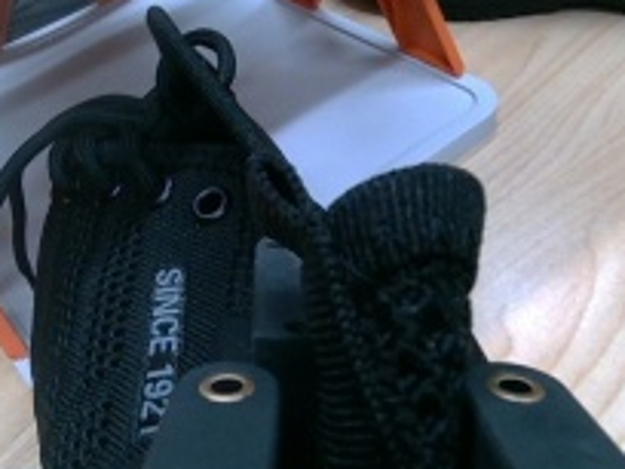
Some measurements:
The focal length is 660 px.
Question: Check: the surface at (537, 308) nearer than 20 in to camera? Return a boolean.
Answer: True

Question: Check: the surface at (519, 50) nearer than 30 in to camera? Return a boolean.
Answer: True

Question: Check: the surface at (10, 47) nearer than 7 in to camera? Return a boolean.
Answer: False

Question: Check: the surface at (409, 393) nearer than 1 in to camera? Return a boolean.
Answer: False

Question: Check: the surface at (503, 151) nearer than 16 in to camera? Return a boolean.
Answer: True

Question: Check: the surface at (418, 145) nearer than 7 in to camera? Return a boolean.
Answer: False

